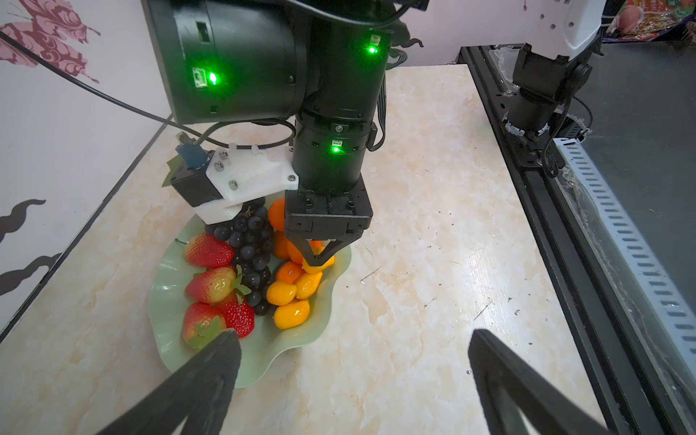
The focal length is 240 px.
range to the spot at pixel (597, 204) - 0.35 m.
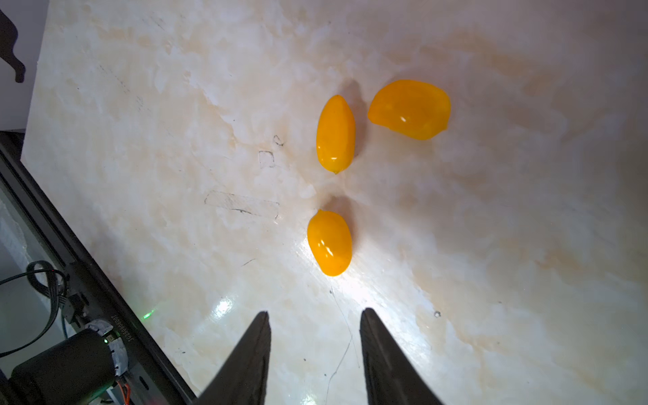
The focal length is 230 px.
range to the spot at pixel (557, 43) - 0.10 m.
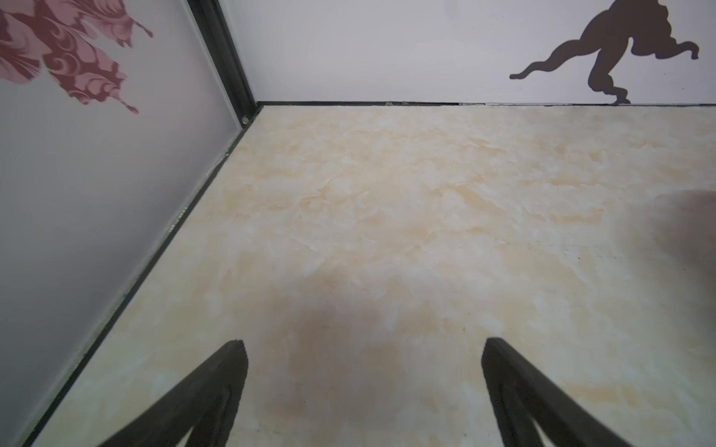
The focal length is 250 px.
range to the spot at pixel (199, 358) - 0.19 m.
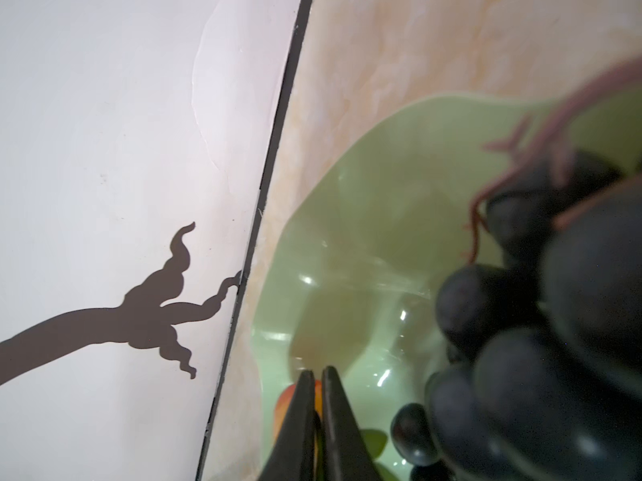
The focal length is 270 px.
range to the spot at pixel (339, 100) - 0.17 m.
